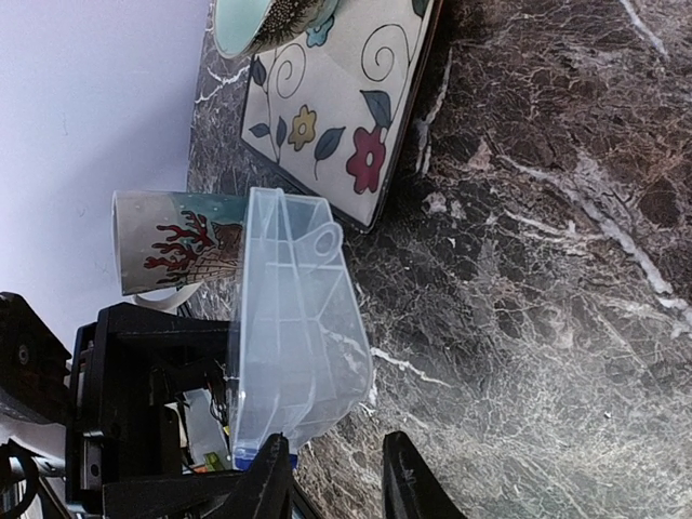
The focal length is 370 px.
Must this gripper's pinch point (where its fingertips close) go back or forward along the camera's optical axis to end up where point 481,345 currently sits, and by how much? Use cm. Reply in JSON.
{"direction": "forward", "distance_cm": 7.7}

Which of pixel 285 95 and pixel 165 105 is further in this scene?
pixel 165 105

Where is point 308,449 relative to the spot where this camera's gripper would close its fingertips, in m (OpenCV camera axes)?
(-0.026, 0.129, 0.230)

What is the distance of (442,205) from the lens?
0.599 ft

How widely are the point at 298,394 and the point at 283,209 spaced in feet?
0.17

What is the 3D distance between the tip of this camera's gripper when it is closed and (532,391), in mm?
106

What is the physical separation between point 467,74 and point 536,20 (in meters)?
0.04

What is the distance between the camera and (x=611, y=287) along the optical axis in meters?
0.12

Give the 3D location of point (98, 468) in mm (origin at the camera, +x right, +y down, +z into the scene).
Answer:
(-111, 97, 130)

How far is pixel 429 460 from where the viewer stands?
202 mm

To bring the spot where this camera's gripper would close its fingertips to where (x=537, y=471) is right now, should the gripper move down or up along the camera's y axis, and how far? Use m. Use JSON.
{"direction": "down", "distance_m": 0.052}

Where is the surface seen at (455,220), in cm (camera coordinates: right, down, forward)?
(6.0, -2.0, 17.7)

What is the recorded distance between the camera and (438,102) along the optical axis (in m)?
0.18

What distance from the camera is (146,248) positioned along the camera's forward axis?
0.862 ft

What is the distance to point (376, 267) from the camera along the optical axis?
0.23 metres

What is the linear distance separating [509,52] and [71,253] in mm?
685

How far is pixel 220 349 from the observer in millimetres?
186

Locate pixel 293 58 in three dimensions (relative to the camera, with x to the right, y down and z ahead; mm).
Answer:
(-34, -161, 264)

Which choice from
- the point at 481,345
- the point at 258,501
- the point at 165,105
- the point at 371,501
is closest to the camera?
the point at 258,501

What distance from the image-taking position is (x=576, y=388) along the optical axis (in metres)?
0.13

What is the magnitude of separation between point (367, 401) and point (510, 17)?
0.813 feet

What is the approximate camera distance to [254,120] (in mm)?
317

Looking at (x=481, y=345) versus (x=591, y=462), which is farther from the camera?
(x=481, y=345)

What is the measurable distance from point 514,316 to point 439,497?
0.11 m

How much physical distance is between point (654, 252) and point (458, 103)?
11.4 centimetres

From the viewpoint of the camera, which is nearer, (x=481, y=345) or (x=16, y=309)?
(x=16, y=309)

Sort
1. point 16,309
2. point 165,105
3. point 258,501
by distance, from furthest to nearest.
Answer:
point 165,105
point 16,309
point 258,501
